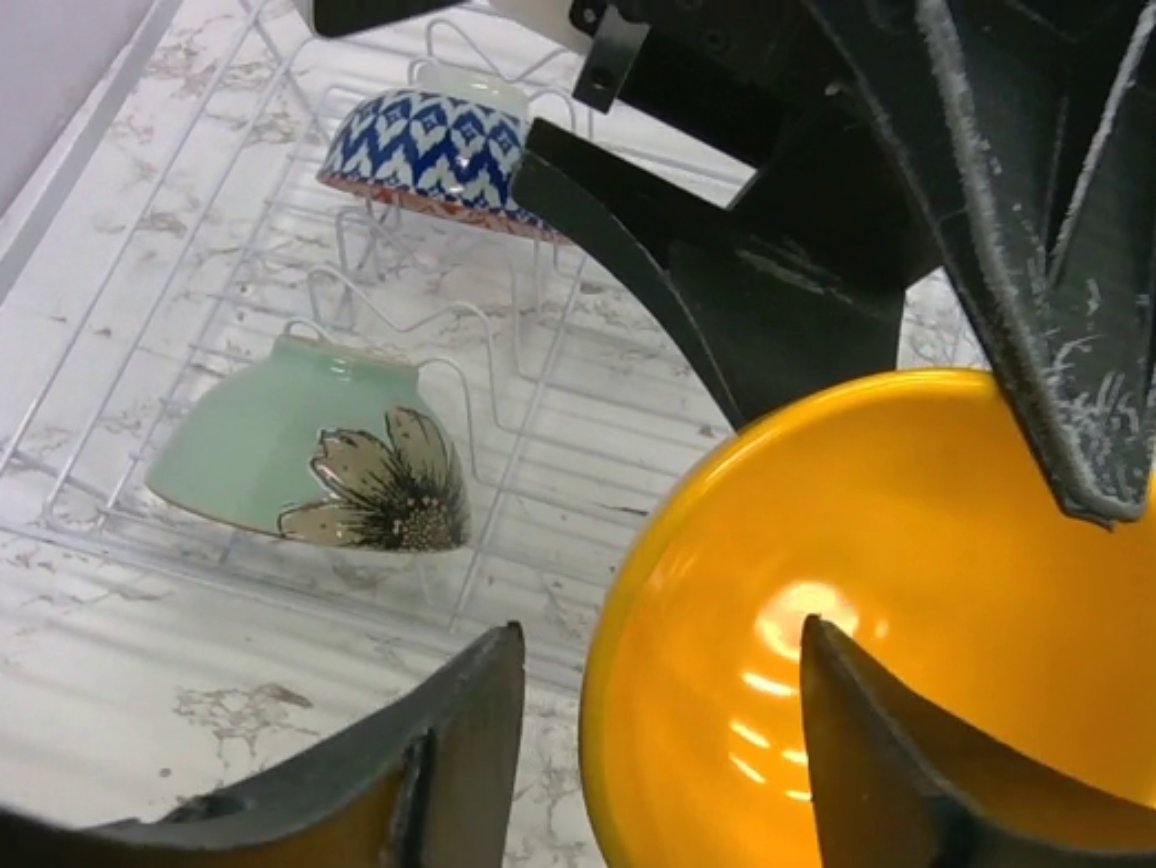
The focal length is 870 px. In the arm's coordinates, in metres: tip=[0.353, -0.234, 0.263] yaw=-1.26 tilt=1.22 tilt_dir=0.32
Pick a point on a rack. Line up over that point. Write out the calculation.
Rack: at (83, 377)
Spot straight below the gripper: (661, 643)
Gap right in the image ≈ -0.305 m
Gap up in the image ≈ 0.189 m
Image right, in the arm's axes = (cos(yaw), sin(yaw)) = (cos(-1.26), sin(-1.26)) = (0.306, -0.952)
Image up, in the arm's axes = (-sin(yaw), cos(yaw)) = (0.952, 0.306)
Move = gap right · image right + gap up · image up = -0.305 · (0.306, -0.952) + 0.189 · (0.952, 0.306) = (0.087, 0.348) m
Target = tip + move = (0.353, -0.234) + (0.087, 0.348) = (0.440, 0.114) m
Length of the move = √(0.087² + 0.348²) = 0.359 m
Already lined up (within 0.02 m)? 0.359 ≥ 0.02, so no
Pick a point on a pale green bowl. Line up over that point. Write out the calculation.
Pale green bowl: at (284, 455)
Spot straight below the gripper: (661, 643)
Gap right in the image ≈ -0.132 m
Gap up in the image ≈ 0.090 m
Image right, in the arm's axes = (cos(yaw), sin(yaw)) = (cos(-1.26), sin(-1.26)) = (0.306, -0.952)
Image up, in the arm's axes = (-sin(yaw), cos(yaw)) = (0.952, 0.306)
Move = gap right · image right + gap up · image up = -0.132 · (0.306, -0.952) + 0.090 · (0.952, 0.306) = (0.045, 0.153) m
Target = tip + move = (0.353, -0.234) + (0.045, 0.153) = (0.398, -0.081) m
Length of the move = √(0.045² + 0.153²) = 0.159 m
Already lined up (within 0.02 m)? 0.159 ≥ 0.02, so no
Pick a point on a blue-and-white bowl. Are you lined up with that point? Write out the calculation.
Blue-and-white bowl: at (446, 149)
Spot straight below the gripper: (661, 643)
Gap right in the image ≈ -0.089 m
Gap up in the image ≈ 0.222 m
Image right, in the arm's axes = (cos(yaw), sin(yaw)) = (cos(-1.26), sin(-1.26)) = (0.306, -0.952)
Image up, in the arm's axes = (-sin(yaw), cos(yaw)) = (0.952, 0.306)
Move = gap right · image right + gap up · image up = -0.089 · (0.306, -0.952) + 0.222 · (0.952, 0.306) = (0.184, 0.153) m
Target = tip + move = (0.353, -0.234) + (0.184, 0.153) = (0.537, -0.081) m
Length of the move = √(0.184² + 0.153²) = 0.239 m
Lined up (within 0.02 m)? 0.239 ≥ 0.02, so no
